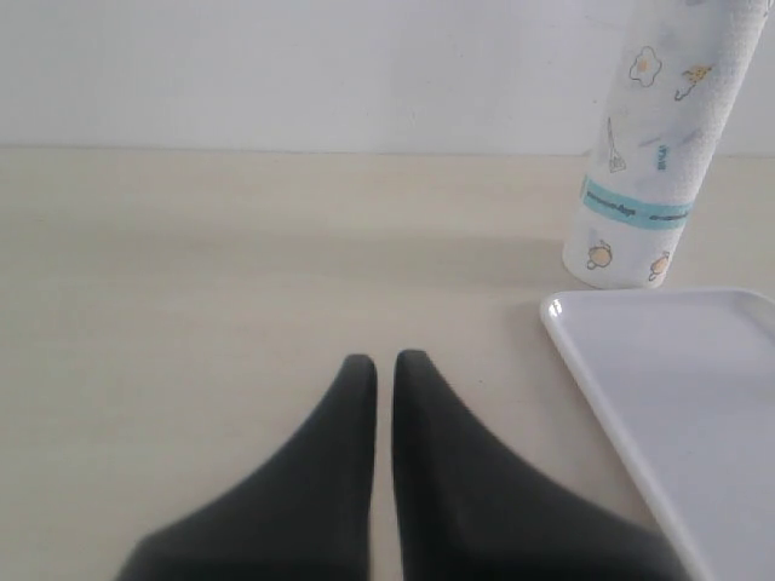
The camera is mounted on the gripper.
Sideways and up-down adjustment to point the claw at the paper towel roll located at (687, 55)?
Right 189 millimeters; up 62 millimeters

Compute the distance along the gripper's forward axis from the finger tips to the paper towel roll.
302 millimeters

